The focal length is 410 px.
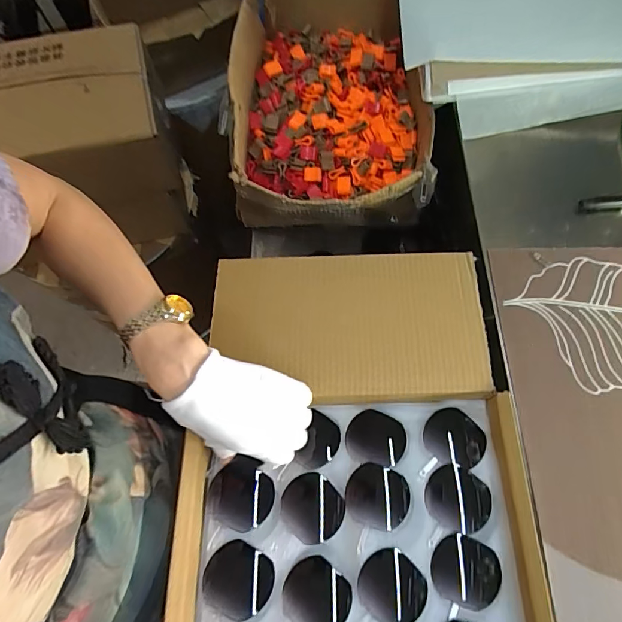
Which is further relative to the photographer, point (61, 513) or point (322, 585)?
point (322, 585)

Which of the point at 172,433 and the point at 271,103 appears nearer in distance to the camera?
the point at 172,433

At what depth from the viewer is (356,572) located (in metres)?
0.394

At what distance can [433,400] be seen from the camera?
0.427m

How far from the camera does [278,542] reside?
1.338ft

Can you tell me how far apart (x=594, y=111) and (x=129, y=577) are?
0.737 metres

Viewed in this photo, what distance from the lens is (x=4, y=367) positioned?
21.9 cm

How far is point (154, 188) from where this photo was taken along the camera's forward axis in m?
0.825

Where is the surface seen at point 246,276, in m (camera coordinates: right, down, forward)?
(-0.073, -0.042, 0.488)

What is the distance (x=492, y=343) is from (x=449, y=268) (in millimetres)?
95

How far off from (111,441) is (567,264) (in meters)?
0.501

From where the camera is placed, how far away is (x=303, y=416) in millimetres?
395

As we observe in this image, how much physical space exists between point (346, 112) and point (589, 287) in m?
0.430

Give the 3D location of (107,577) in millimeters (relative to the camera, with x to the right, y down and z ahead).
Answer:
(-158, 210, 347)

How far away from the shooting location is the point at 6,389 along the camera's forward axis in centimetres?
21.9

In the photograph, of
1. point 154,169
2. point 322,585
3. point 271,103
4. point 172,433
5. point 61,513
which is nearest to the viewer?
point 61,513

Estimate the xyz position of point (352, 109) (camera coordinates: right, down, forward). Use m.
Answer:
(0.068, -0.320, 0.630)

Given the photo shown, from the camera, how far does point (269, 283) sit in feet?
1.589

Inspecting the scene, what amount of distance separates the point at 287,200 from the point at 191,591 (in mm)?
420

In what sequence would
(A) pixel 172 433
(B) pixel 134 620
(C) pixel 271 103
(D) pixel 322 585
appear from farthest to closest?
(C) pixel 271 103, (A) pixel 172 433, (D) pixel 322 585, (B) pixel 134 620

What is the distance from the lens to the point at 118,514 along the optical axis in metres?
0.359

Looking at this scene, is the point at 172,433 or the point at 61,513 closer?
the point at 61,513

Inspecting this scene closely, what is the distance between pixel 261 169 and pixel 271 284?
0.826 feet
